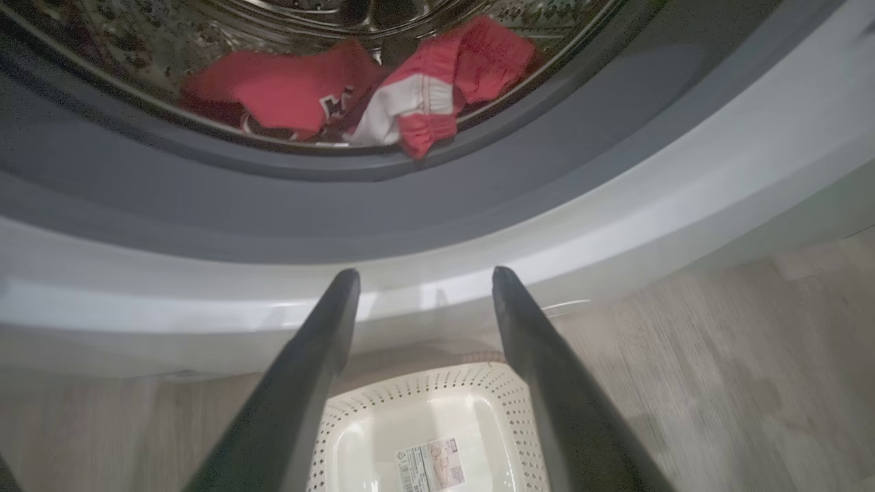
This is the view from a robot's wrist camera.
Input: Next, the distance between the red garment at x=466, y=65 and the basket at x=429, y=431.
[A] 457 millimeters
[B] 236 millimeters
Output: [A]
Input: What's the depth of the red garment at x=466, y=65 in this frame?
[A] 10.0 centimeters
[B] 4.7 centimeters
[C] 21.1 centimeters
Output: [C]
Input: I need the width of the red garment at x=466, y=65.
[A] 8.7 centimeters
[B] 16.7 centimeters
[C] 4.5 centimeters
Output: [C]
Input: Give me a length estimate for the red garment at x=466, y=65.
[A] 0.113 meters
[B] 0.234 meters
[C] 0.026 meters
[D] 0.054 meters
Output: [A]
